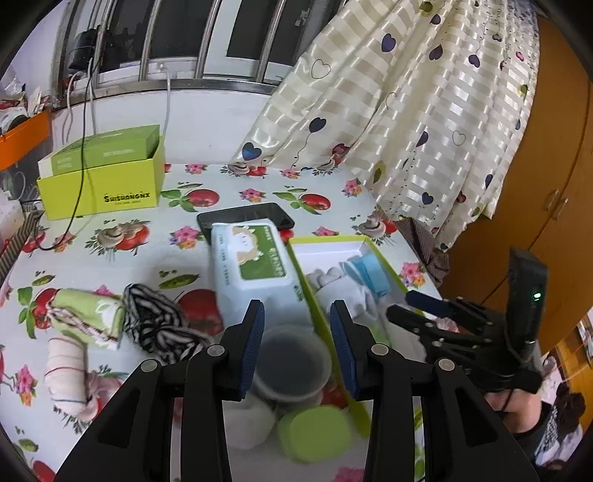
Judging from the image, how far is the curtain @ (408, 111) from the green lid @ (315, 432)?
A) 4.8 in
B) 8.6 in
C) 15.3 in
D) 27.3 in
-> D) 27.3 in
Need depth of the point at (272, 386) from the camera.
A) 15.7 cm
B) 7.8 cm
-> A) 15.7 cm
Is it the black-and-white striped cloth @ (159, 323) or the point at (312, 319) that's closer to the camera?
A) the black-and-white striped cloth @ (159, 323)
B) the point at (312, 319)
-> A) the black-and-white striped cloth @ (159, 323)
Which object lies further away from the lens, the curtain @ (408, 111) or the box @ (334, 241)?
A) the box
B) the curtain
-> B) the curtain
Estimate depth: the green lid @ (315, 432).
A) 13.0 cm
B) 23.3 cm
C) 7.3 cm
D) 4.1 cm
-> A) 13.0 cm
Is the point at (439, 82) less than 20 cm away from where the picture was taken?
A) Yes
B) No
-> B) No
